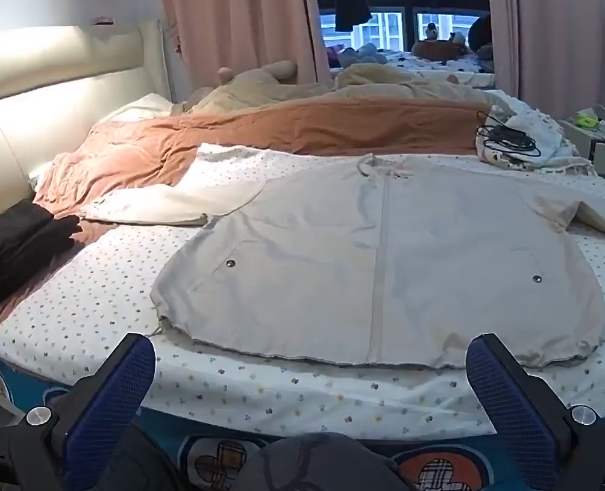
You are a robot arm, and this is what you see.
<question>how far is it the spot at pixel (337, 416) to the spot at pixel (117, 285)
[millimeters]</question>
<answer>389</answer>
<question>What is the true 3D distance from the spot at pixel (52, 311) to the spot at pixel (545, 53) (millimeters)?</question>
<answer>2337</answer>
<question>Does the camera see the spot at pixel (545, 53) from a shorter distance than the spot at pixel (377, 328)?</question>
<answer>No</answer>
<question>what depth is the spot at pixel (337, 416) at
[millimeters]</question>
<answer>357</answer>
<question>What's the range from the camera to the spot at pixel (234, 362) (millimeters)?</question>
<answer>399</answer>
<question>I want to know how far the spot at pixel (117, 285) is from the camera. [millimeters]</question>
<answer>551</answer>
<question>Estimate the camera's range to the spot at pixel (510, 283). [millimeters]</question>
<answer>455</answer>
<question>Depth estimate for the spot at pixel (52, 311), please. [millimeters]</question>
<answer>494</answer>
